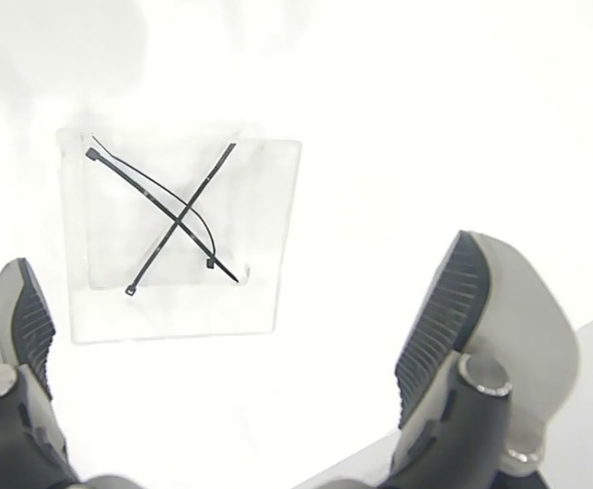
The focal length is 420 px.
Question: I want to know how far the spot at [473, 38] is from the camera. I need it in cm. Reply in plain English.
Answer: 21.7 cm or so.

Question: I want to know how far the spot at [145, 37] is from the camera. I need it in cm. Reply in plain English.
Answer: 16.5 cm or so.

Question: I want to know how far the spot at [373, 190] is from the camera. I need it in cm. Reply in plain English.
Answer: 23.5 cm or so.

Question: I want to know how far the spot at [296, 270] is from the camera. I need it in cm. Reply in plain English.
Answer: 24.1 cm or so.

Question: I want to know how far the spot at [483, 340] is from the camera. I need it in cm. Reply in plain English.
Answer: 8.5 cm or so.

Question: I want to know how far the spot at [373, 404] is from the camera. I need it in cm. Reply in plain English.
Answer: 31.0 cm or so.

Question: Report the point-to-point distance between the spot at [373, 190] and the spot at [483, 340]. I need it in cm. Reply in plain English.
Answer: 15.8 cm or so.

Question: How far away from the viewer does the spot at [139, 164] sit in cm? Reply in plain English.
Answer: Roughly 18.6 cm from the viewpoint.

